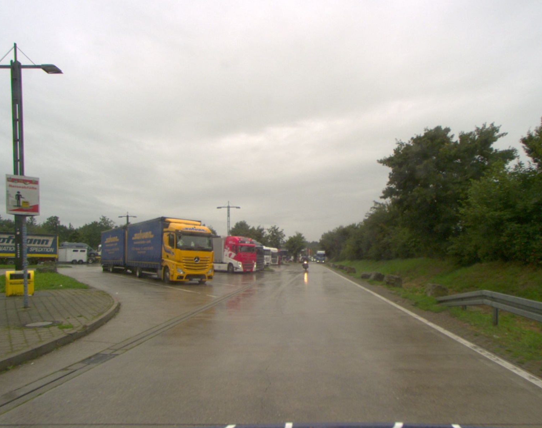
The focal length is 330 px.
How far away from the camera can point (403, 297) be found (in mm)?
12952

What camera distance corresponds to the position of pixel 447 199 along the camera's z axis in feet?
62.3

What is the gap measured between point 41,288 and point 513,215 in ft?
65.3

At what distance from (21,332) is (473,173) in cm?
2119

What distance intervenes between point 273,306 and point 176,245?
9295 millimetres

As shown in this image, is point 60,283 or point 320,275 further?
point 320,275

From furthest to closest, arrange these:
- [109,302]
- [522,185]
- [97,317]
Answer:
[522,185]
[109,302]
[97,317]

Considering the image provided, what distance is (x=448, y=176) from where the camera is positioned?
18034 millimetres

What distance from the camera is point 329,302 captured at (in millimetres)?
11530

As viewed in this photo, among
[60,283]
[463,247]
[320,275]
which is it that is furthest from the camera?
[320,275]

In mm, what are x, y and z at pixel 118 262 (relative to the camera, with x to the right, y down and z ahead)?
(-12800, 4269, 28060)

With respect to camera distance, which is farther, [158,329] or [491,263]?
[491,263]

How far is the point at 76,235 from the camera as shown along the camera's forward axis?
80.2 metres

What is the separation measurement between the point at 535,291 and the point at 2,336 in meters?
13.9

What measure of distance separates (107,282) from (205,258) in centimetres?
647

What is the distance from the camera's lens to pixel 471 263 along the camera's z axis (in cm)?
1593

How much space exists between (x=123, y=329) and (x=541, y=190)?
13.9 meters

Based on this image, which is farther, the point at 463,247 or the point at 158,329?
the point at 463,247

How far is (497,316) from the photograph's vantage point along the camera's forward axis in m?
5.98

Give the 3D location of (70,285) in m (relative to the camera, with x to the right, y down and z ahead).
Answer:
(-9.62, 3.50, 15.98)

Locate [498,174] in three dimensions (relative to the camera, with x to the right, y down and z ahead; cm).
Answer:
(1008, -172, 1419)

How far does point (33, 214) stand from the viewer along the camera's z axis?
9.00m

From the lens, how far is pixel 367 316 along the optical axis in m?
8.53
